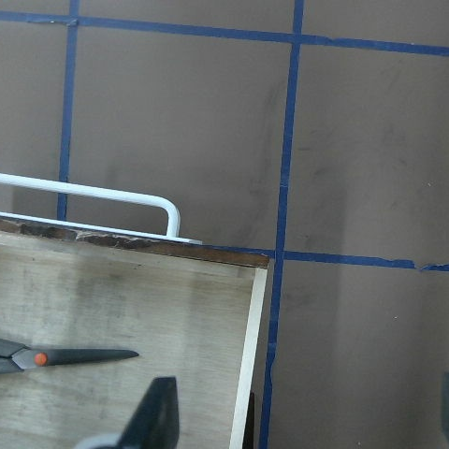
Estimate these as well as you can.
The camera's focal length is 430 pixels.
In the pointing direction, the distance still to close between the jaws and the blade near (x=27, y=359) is 183 mm.
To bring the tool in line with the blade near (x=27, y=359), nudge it left.
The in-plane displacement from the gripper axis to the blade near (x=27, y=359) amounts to 211 mm to the left and 67 mm down.
